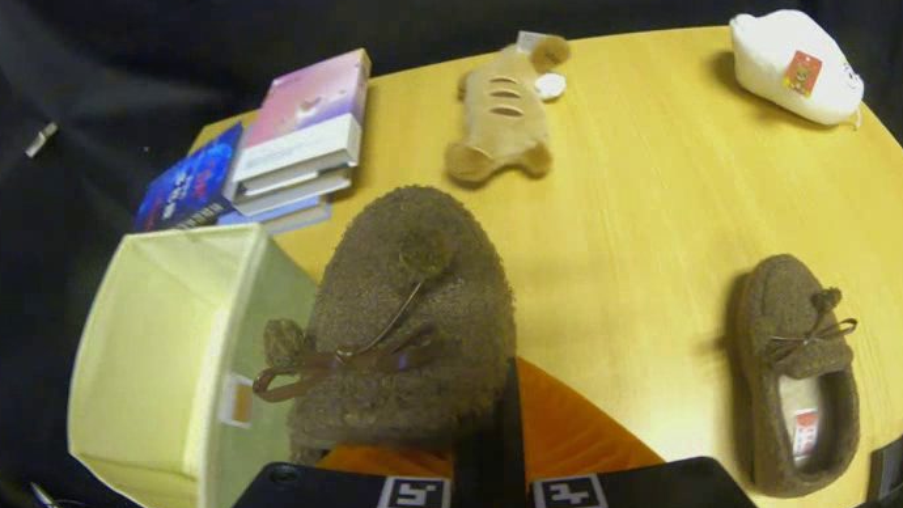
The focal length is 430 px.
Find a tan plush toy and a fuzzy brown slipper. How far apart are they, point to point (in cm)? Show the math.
Tan plush toy: pixel (501, 113), depth ~ 46.3 cm
Fuzzy brown slipper: pixel (411, 317), depth ~ 12.5 cm
Difference across the image ~ 15.0 cm
Depth difference = 46.3 - 12.5 = 33.8 cm
Distance = sqrt(difference across the image**2 + depth difference**2) = sqrt(15.0**2 + 33.8**2) = 37.0 cm
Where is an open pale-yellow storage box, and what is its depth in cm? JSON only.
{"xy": [161, 363], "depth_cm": 29.9}
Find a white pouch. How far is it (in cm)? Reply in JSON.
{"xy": [797, 67], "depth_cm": 37.1}
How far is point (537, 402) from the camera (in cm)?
10.5
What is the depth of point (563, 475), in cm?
7.0
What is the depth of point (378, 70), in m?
0.740
